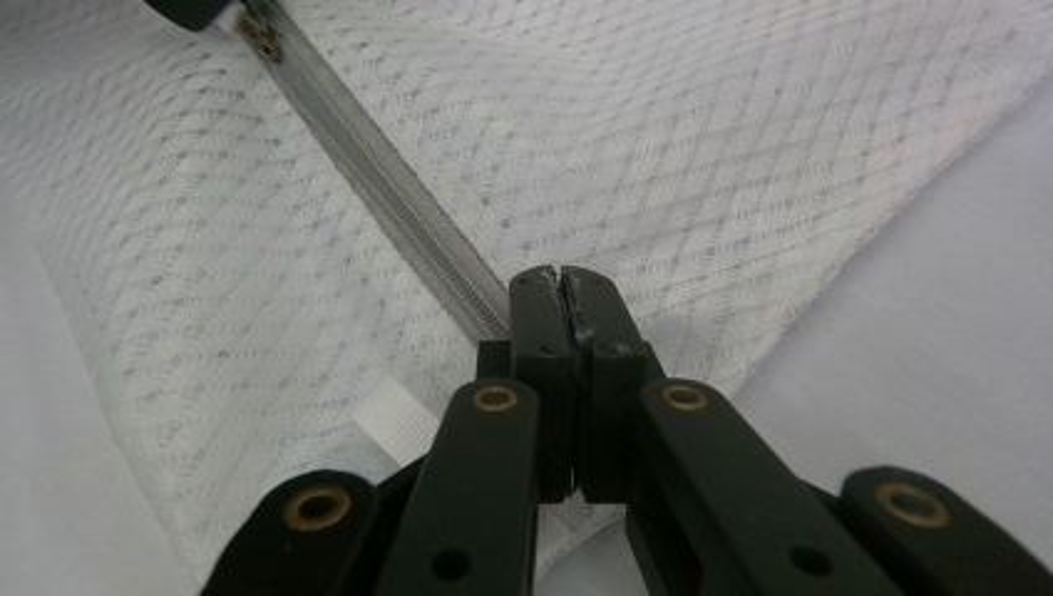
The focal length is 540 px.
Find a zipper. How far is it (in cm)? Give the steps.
Location: (373, 170)
Opposite edges: (353, 185), (396, 152)
Size in pixels = √((396 − 353)² + (185 − 152)²) = 54 px
True size ≈ 1.3 cm
Depth = focal length × true size ÷ size in pixels = 540 × 1.3 ÷ 54 = 13.0 cm
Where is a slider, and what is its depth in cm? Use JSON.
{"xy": [264, 36], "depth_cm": 15.4}
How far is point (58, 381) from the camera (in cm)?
12.8
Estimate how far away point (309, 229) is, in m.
0.122
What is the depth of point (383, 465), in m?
0.093
